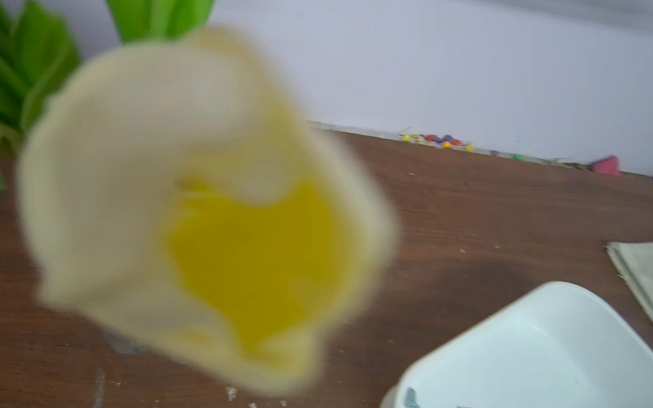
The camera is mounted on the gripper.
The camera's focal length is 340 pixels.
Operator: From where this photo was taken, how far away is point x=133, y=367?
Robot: 25 cm
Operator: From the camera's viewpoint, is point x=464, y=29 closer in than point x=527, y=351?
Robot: no
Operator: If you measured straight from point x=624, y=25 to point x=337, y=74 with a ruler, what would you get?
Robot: 32 cm
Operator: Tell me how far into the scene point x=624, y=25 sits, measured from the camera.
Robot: 45 cm
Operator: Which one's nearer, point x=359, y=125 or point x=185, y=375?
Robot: point x=185, y=375
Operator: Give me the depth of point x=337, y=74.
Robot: 46 cm
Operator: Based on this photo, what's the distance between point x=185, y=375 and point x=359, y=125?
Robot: 38 cm
